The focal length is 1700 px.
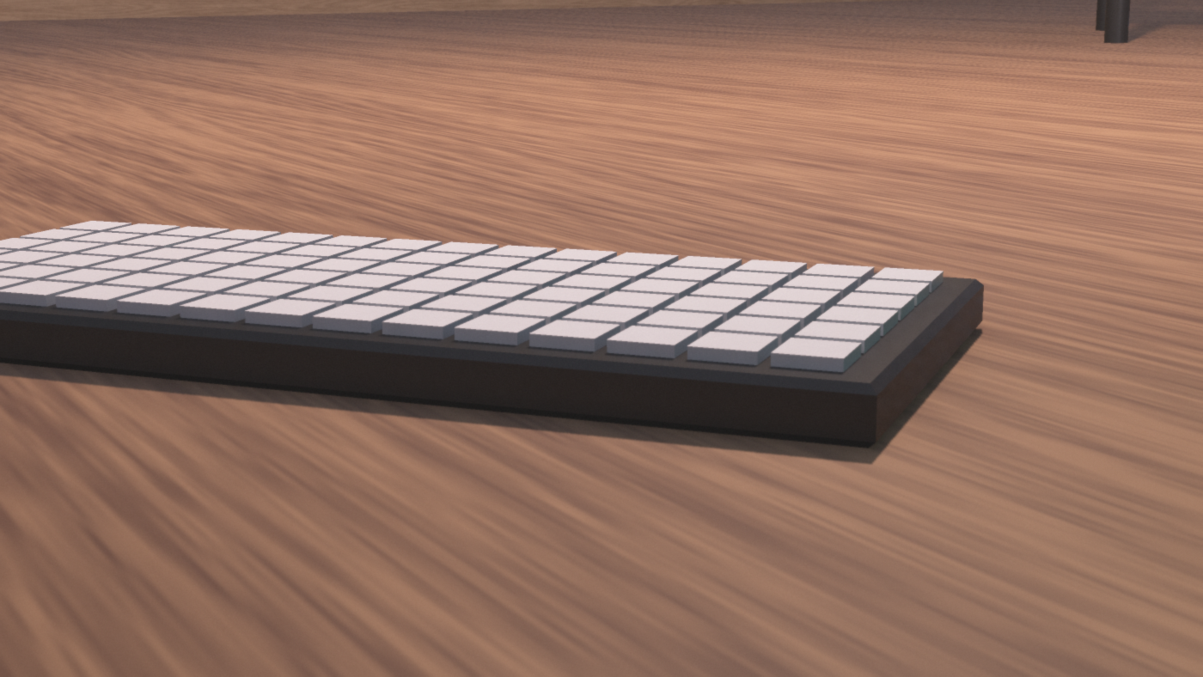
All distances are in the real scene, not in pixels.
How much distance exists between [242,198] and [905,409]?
0.428 metres

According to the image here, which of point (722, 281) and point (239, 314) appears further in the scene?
point (722, 281)

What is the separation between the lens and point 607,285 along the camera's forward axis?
0.443 metres

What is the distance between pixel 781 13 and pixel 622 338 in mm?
3054

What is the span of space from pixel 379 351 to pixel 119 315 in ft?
0.254

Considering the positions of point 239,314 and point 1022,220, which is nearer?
point 239,314

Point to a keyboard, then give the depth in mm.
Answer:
(491, 326), 395 mm

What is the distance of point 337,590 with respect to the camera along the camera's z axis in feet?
0.905

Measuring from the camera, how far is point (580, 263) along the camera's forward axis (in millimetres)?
477

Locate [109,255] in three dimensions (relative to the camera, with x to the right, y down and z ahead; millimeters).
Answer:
(-144, -24, 497)

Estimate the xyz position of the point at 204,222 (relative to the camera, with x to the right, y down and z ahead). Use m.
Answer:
(-0.157, -0.046, 0.672)

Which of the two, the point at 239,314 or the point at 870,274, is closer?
the point at 239,314

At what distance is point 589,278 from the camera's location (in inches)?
17.84

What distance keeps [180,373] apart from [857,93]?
962mm

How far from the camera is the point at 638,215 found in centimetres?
68.4

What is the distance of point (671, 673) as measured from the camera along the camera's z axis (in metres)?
0.243

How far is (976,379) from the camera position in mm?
412

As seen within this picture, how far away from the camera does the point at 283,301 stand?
42.6 cm
